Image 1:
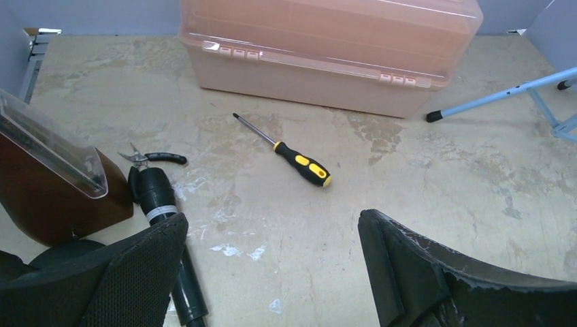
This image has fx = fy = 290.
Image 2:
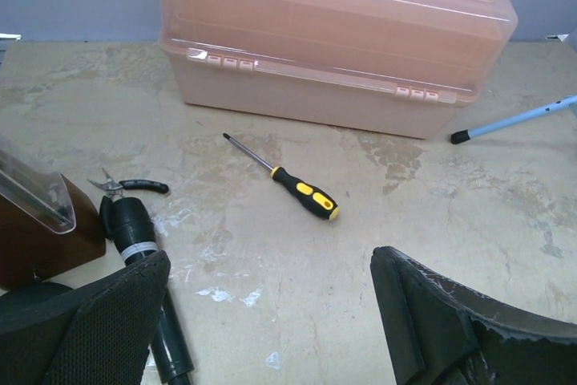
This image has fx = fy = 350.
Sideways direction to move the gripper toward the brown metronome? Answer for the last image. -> Left.
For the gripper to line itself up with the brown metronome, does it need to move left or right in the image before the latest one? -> Left.
